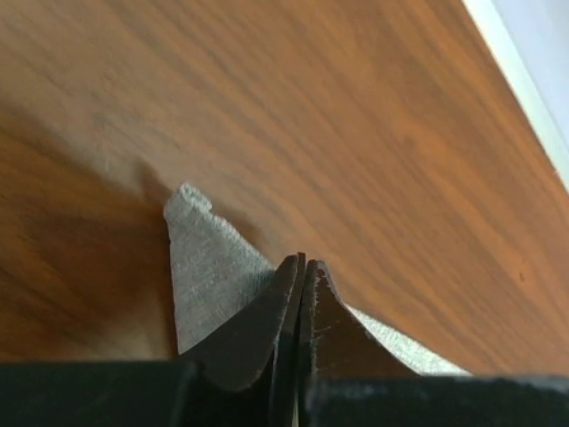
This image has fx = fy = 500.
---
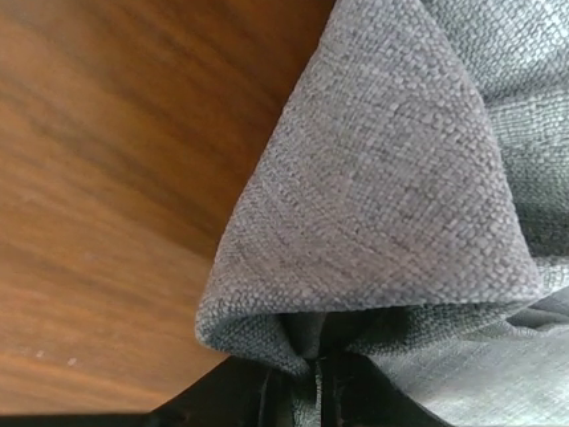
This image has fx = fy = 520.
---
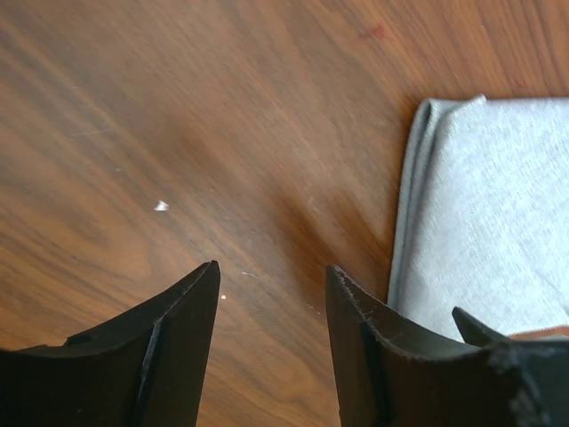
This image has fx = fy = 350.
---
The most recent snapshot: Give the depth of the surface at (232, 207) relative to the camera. Around 0.253 m.
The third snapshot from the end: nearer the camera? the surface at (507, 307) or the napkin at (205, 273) The napkin at (205, 273) sits closer.
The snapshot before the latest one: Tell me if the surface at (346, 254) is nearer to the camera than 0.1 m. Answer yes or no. Yes.
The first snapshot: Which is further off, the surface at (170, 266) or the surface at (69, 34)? The surface at (170, 266) is further.
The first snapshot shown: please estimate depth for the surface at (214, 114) Estimated at 0.150 m.
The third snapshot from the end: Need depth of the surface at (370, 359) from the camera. I'd say 0.078 m.
